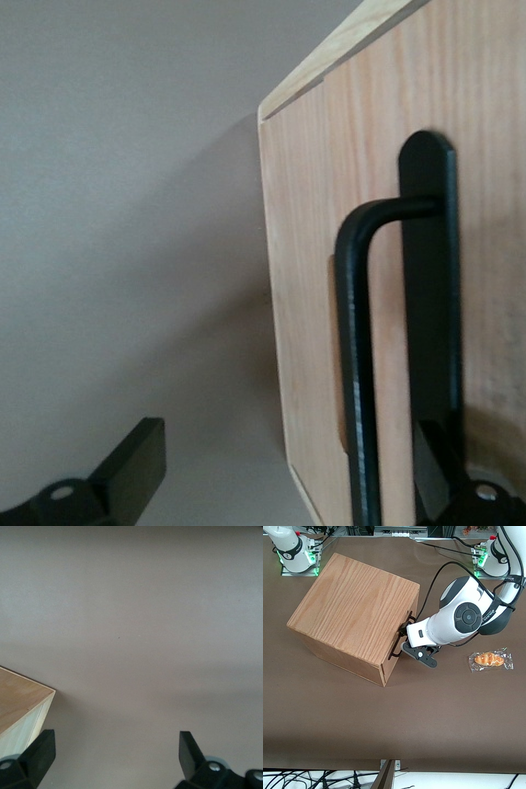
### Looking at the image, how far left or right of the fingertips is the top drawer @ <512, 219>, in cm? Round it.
The arm's lateral step to align the jaws with the top drawer @ <512, 219> is 6 centimetres to the right.

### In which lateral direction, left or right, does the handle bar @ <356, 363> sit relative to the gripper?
In the photo, the handle bar @ <356, 363> is found to the right of the gripper.

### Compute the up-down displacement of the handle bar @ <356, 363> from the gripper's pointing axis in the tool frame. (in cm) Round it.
To bring the jaws onto the handle bar @ <356, 363> vertically in the wrist view, the gripper should travel 3 centimetres up.

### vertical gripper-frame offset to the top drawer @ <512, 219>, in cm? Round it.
In the wrist view, the vertical jog that puts the tool tip in line with the top drawer @ <512, 219> is 7 centimetres up.

